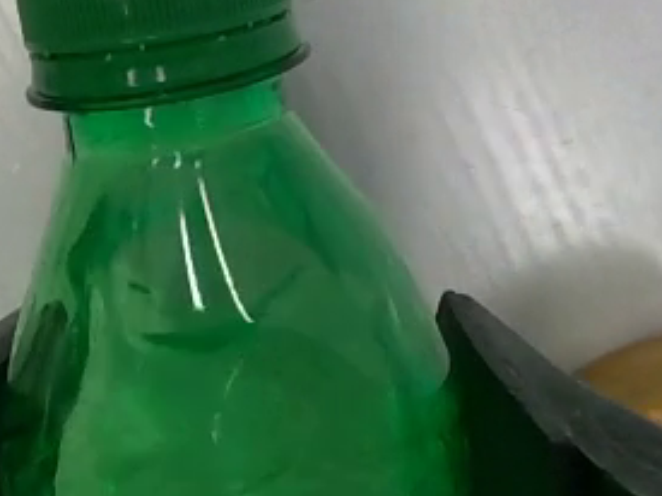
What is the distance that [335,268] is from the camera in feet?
0.334

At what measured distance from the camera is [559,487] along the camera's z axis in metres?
0.084

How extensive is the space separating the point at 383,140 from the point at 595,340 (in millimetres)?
55

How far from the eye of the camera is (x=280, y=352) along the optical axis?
0.097 m

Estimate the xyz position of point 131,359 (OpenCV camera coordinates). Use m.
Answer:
(-0.020, 0.011, 0.096)

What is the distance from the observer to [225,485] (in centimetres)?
9.5

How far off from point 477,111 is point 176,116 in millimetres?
81

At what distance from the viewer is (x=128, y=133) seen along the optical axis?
9.8 centimetres

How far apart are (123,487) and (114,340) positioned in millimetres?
15

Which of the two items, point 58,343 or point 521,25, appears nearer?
point 58,343

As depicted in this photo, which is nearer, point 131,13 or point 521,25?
point 131,13

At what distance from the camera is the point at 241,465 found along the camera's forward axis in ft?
0.312

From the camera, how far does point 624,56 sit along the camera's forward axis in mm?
162

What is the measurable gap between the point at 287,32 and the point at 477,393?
49 mm

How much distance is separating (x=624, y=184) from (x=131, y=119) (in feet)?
0.336

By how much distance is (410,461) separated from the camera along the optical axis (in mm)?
105

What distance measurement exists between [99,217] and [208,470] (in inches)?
1.10

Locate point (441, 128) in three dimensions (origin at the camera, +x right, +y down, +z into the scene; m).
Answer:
(0.019, -0.021, 0.167)

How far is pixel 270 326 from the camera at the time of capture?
0.097m

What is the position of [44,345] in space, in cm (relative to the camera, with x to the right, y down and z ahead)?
(-3.1, 1.0, 10.2)
